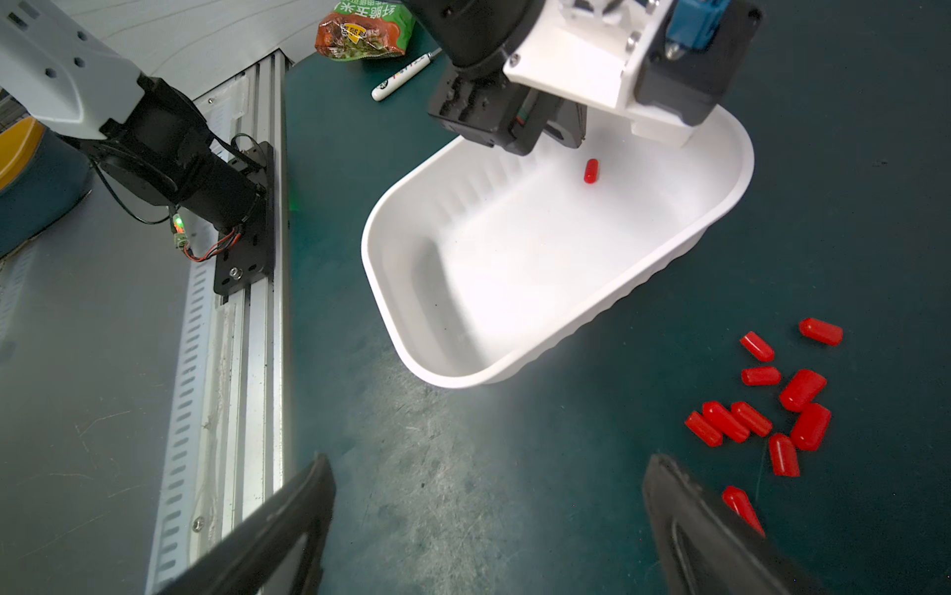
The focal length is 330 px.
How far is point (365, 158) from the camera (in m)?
0.401
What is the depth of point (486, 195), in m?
0.315
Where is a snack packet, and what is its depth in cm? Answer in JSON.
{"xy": [368, 28], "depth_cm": 43.6}
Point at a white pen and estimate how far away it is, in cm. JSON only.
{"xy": [381, 91], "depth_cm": 42.9}
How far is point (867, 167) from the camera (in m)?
0.243
